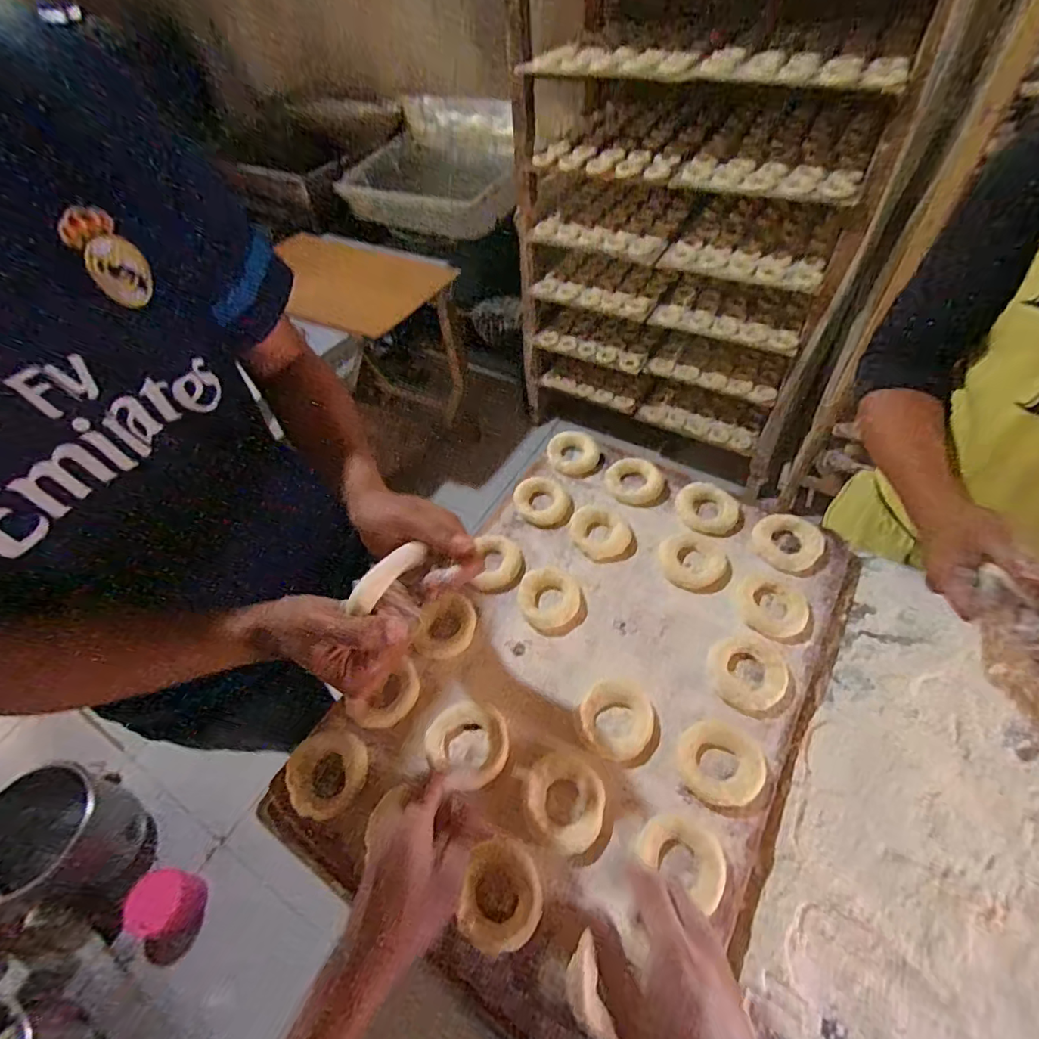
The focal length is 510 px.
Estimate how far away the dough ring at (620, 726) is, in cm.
52.5
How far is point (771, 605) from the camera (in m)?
0.58
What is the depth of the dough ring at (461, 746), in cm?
51.6
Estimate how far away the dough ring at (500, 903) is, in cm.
44.2
